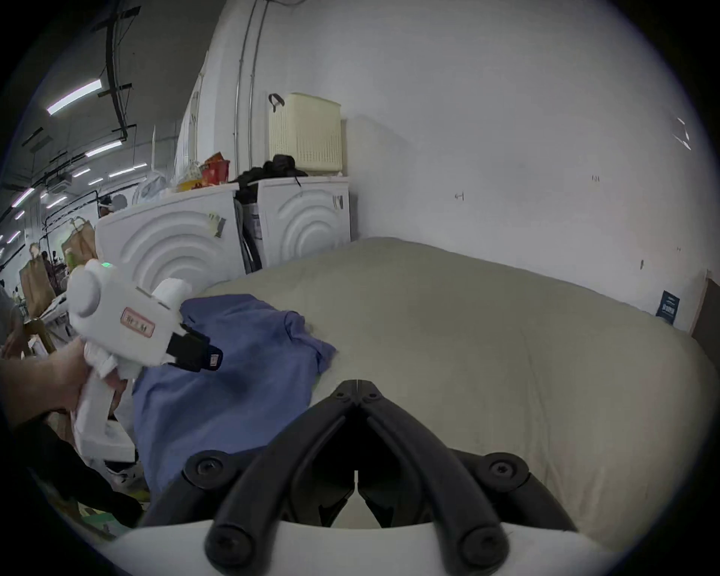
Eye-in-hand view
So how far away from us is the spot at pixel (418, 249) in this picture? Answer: 940 millimetres.
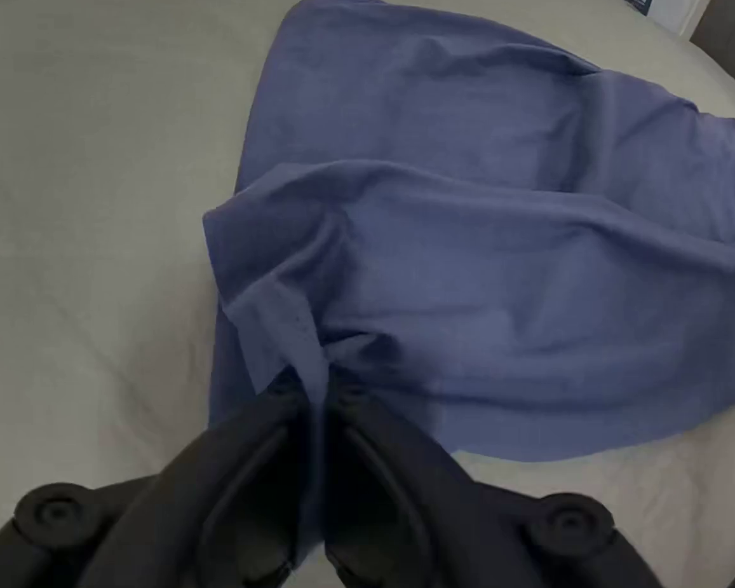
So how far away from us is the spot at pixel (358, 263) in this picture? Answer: 163 millimetres.
